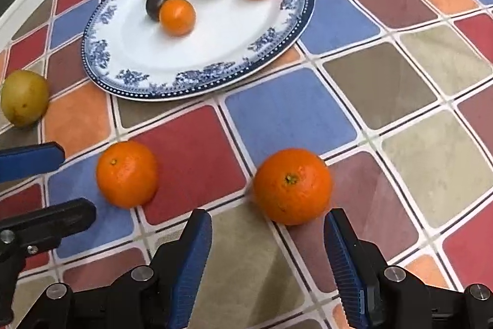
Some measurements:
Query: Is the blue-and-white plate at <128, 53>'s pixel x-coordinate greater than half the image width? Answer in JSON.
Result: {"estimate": "no"}
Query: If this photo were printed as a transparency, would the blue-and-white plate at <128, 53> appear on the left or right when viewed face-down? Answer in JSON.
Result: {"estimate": "right"}
